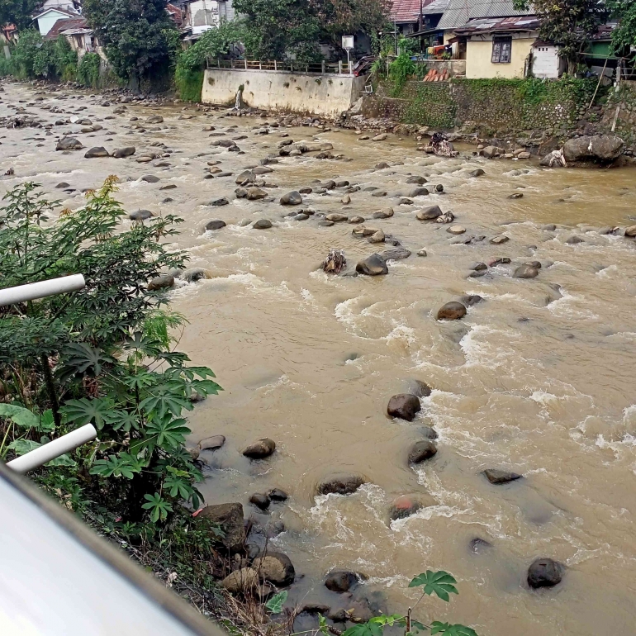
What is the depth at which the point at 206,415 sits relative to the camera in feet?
23.7

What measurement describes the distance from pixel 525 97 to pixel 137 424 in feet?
60.6

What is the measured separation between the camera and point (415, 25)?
28.5m

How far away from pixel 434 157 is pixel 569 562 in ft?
50.5

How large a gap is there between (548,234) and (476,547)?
331 inches

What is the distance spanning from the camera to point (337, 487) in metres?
5.98

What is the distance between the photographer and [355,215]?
1391 centimetres

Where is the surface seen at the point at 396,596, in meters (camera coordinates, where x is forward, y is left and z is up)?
(4.86, -0.58, -2.07)

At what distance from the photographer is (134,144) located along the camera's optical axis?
22.9m

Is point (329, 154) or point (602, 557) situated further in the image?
point (329, 154)

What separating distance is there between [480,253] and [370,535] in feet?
23.7

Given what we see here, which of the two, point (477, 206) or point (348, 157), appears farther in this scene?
point (348, 157)

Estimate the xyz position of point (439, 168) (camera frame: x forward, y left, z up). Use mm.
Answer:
(17672, -3277, 4060)

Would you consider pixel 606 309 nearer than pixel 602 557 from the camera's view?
No

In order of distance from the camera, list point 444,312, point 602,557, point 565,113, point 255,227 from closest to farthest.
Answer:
point 602,557 < point 444,312 < point 255,227 < point 565,113

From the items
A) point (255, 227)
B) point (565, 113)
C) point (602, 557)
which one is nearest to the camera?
point (602, 557)

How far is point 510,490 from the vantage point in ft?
19.5

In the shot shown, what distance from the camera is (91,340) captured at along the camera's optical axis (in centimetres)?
471

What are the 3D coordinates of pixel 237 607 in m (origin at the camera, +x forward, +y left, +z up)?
(3.85, 0.47, -1.71)

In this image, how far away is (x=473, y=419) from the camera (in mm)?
6957

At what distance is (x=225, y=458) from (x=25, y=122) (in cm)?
2629

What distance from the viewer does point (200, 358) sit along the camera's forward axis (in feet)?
27.9

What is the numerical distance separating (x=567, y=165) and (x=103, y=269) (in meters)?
15.3
